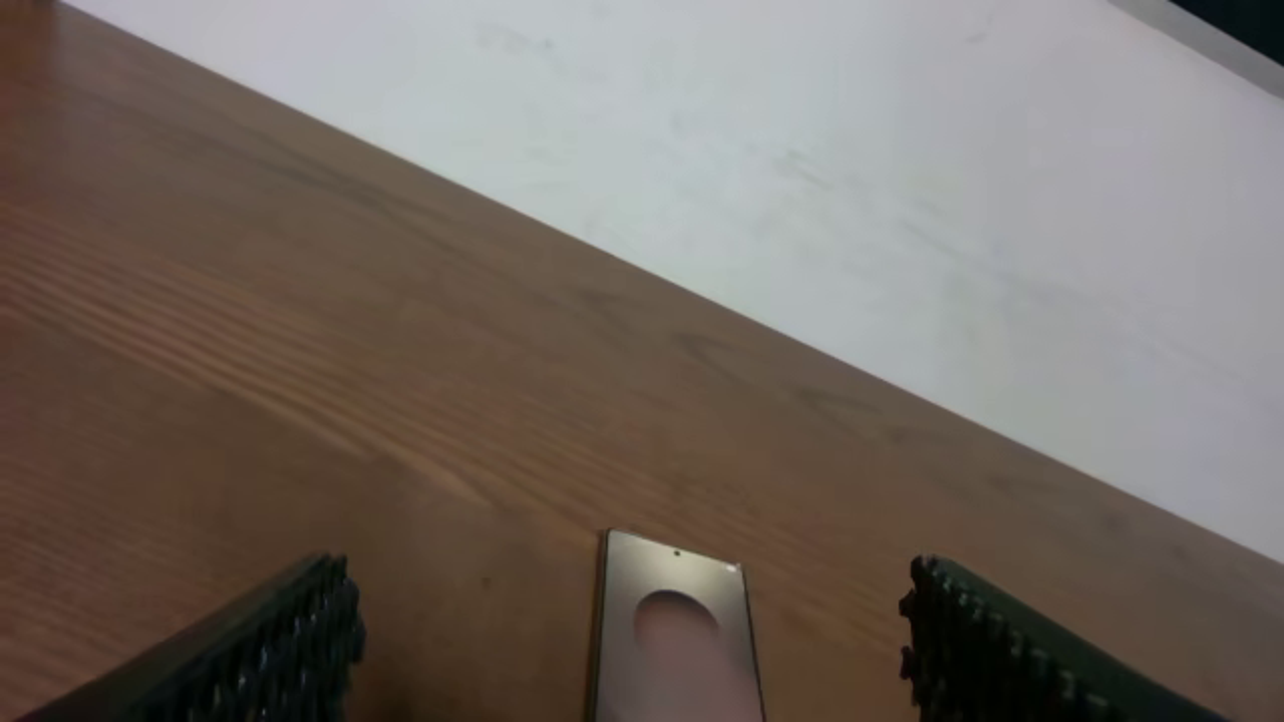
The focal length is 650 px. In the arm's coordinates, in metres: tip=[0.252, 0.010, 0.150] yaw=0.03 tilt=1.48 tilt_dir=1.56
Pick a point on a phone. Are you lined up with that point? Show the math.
Phone: at (675, 660)
Where the gripper would land if it went straight down: below the image
Gap right in the image: about 0.089 m
Gap up in the image: about 0.111 m
Image right, in the arm's axes = (cos(yaw), sin(yaw)) = (cos(0.03), sin(0.03)) = (1.000, 0.030)
Image up, in the arm's axes = (-sin(yaw), cos(yaw)) = (-0.030, 1.000)
Move = gap right * image right + gap up * image up = 0.089 * (1.000, 0.030) + 0.111 * (-0.030, 1.000) = (0.086, 0.114) m
New position = tip + move = (0.252, 0.010) + (0.086, 0.114) = (0.338, 0.124) m
Length of the move = sqrt(0.086^2 + 0.114^2) = 0.143 m
Lined up (within 0.02 m)? 0.143 >= 0.02, so no
